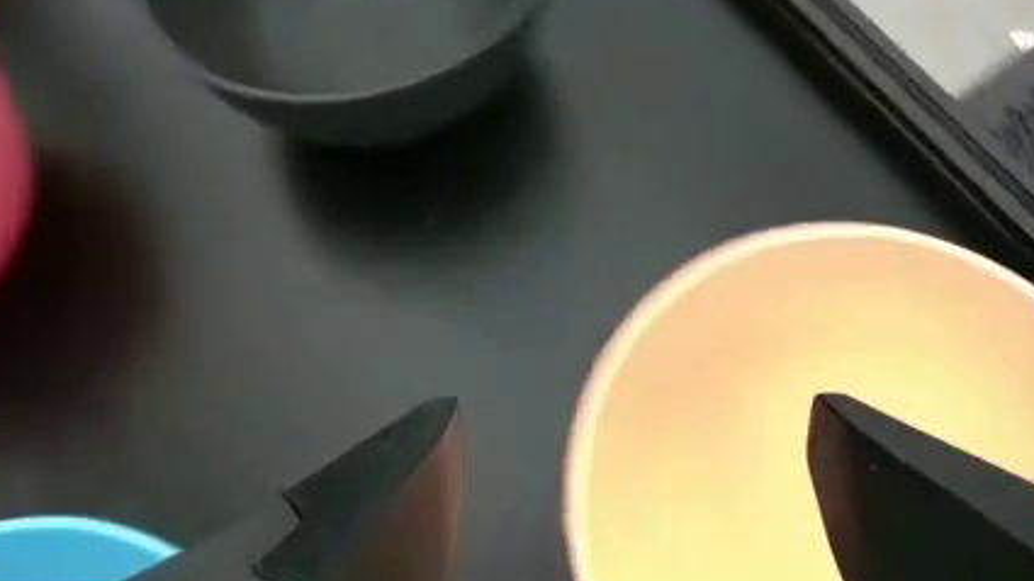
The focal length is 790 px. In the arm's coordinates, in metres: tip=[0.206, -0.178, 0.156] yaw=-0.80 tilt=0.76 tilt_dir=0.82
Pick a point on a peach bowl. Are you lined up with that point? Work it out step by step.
Peach bowl: pixel (714, 436)
Where the gripper would land, going straight down: (619, 518)
Offset right in the image ~ 0.029 m
Offset up in the image ~ 0.027 m
Image right, in the arm's axes = (cos(yaw), sin(yaw)) = (cos(-0.80), sin(-0.80)) = (0.697, -0.717)
Image up, in the arm's axes = (-sin(yaw), cos(yaw)) = (0.717, 0.697)
Move = offset right * image right + offset up * image up = 0.029 * (0.697, -0.717) + 0.027 * (0.717, 0.697) = (0.040, -0.002) m
Goal = tip + move = (0.206, -0.178) + (0.040, -0.002) = (0.246, -0.180) m
Length of the move = sqrt(0.040**2 + (-0.002)**2) = 0.040 m
Lined up (within 0.02 m)? 0.040 >= 0.02, so no
